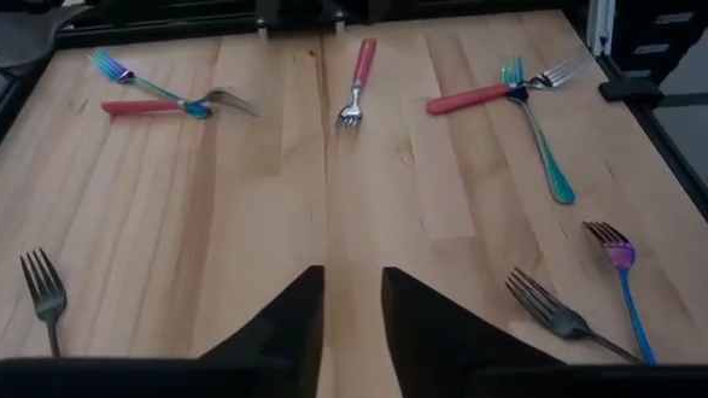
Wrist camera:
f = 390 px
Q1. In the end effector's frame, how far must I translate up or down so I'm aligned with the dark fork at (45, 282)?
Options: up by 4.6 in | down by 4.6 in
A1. down by 4.6 in

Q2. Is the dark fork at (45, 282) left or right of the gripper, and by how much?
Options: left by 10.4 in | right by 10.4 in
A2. left by 10.4 in

